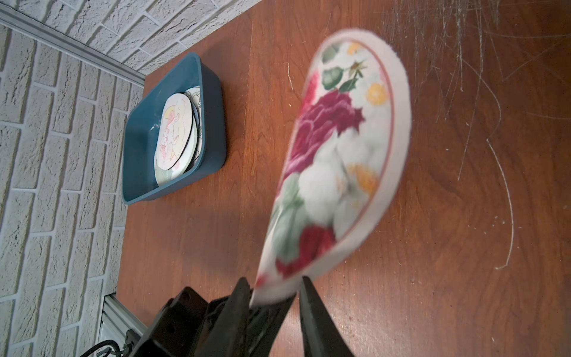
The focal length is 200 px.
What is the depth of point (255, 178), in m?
0.362
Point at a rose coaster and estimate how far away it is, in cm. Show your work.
Position in the image: (177, 120)
Edge pixels: (168, 168), (182, 94)
Size in pixels = √((182 − 168)² + (168 − 94)²) = 75 px
Actual size ≈ 17.5 cm
Depth = focal length × actual size ÷ size in pixels = 200 × 17.5 ÷ 75 = 46.7 cm
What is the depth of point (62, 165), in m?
0.607
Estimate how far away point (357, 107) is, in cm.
10.8
